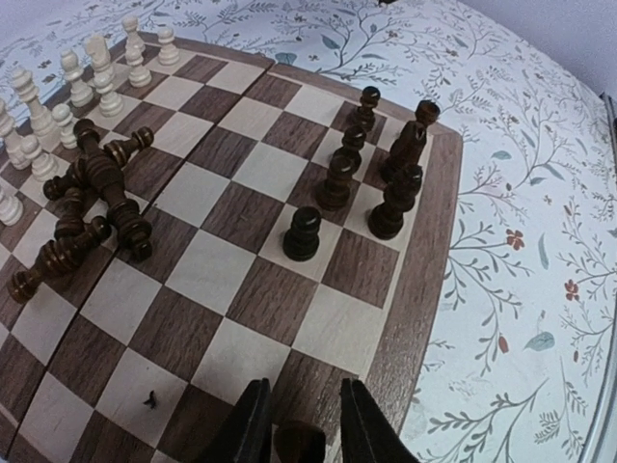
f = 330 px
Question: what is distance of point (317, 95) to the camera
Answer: 20.3 cm.

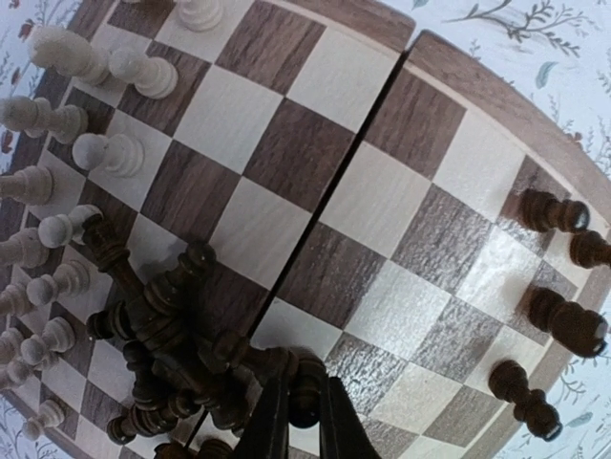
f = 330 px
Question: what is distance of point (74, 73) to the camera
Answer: 9.1 cm.

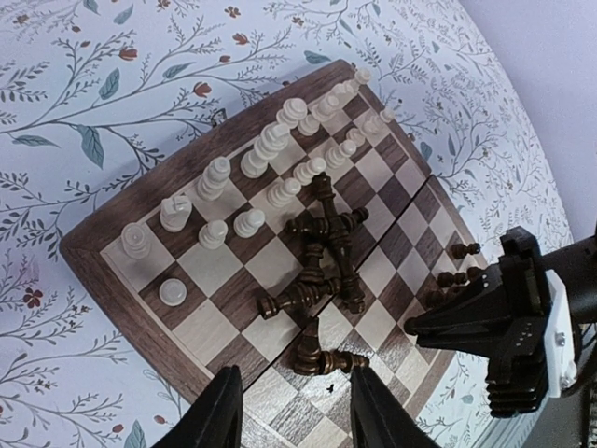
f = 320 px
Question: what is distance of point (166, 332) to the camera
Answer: 16.8 cm.

